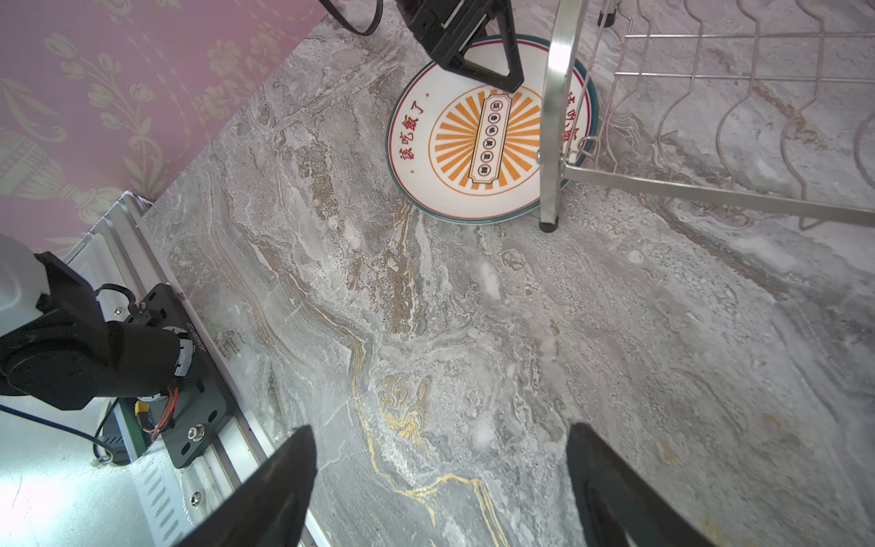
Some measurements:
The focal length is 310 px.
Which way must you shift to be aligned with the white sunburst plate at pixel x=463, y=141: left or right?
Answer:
right
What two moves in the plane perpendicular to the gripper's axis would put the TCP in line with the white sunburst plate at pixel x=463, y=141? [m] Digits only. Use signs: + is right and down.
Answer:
(0.024, -0.055)
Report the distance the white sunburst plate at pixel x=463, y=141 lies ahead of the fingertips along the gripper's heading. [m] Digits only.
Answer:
0.277
